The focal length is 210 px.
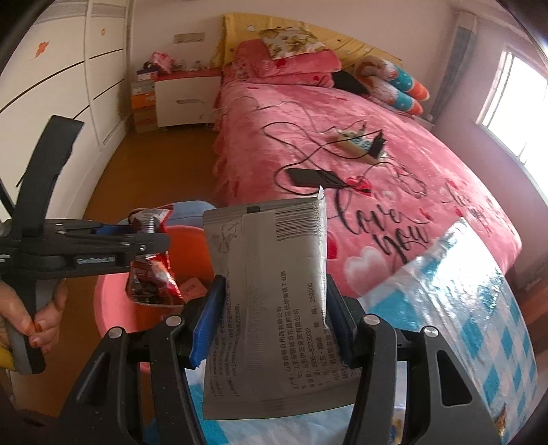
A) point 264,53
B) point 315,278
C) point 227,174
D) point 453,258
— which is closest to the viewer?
point 315,278

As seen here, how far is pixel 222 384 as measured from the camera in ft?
0.236

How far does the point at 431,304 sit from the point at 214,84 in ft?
5.436

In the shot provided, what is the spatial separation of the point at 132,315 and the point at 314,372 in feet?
1.109

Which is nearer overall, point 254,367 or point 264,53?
point 254,367

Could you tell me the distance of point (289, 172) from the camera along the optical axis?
18.58 inches

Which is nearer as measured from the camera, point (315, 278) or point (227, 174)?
point (315, 278)

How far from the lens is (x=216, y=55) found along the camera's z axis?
1.287 m

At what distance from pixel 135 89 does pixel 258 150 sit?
4.773ft

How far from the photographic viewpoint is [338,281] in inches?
11.60

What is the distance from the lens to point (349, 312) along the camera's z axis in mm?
79

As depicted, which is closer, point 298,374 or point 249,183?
point 298,374

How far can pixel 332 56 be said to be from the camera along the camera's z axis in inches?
43.46

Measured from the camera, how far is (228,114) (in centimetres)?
82.1

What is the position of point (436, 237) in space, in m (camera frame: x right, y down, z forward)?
(0.409, 0.027, 0.424)

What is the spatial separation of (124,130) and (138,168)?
2.011 feet

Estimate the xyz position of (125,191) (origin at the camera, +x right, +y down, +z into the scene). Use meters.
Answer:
(-0.864, -0.198, 0.972)

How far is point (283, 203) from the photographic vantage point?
119mm

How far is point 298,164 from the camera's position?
50.2cm

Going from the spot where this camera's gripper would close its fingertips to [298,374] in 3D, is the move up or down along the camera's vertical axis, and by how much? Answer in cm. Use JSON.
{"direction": "down", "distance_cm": 2.4}

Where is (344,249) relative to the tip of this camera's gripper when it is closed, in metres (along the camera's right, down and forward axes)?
(0.112, 0.002, 0.210)

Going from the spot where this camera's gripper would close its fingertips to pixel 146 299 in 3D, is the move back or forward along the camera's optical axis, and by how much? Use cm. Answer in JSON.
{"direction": "forward", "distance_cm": 4.1}

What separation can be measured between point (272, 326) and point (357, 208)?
1.325ft

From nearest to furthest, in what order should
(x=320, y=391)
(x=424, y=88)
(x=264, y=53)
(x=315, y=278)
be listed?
(x=320, y=391), (x=315, y=278), (x=264, y=53), (x=424, y=88)

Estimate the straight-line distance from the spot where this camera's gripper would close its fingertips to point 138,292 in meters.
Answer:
0.146

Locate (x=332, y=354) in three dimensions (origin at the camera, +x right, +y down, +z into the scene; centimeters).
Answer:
(2.3, 5.2, 7.3)

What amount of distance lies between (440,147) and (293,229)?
173.2 centimetres
